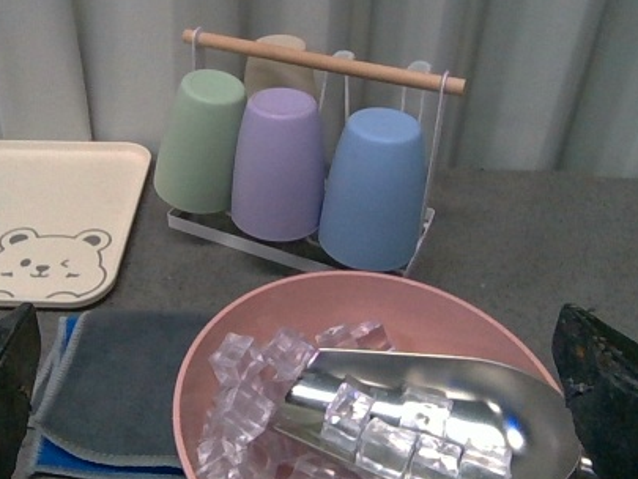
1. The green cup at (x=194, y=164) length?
Approx. 4.8 inches.
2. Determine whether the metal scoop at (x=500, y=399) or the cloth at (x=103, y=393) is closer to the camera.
The metal scoop.
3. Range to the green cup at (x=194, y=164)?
Approx. 20.4 inches.
